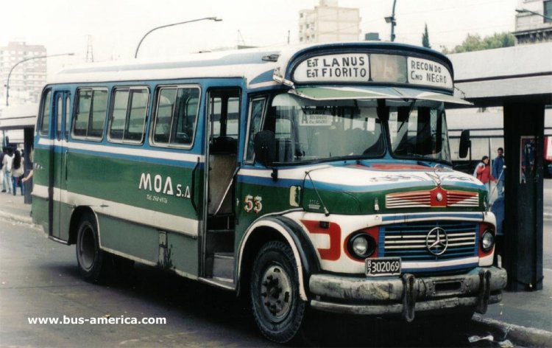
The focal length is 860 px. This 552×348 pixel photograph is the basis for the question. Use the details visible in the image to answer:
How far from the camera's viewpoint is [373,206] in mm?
7312

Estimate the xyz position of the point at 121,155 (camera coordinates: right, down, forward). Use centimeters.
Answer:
(-196, -24, 1092)

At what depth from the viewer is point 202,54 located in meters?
9.73

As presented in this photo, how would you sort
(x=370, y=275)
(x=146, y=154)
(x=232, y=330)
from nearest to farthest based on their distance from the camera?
(x=370, y=275)
(x=232, y=330)
(x=146, y=154)

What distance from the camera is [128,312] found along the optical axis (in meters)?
9.48

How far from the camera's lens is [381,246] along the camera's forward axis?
24.1 feet

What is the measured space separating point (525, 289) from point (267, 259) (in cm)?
445

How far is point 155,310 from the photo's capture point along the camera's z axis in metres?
9.73

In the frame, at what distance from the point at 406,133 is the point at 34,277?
6052 millimetres

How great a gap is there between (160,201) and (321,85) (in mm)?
2806

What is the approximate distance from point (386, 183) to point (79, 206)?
590 centimetres

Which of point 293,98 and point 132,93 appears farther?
point 132,93

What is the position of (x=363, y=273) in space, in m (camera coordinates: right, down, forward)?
(0.74, 0.84, 7.35)

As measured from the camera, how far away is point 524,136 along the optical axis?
11.1 meters

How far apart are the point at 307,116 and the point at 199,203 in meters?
1.82

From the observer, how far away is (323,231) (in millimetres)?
7473

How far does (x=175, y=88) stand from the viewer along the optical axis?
9.88 meters

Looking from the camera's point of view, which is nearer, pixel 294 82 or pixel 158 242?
pixel 294 82

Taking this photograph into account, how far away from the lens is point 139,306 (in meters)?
9.93

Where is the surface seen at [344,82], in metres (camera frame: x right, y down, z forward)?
(0.65, -0.86, 8.16)

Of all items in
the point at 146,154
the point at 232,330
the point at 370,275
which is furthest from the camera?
the point at 146,154

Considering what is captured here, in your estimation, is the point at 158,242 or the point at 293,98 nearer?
the point at 293,98

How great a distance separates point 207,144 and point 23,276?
430 cm
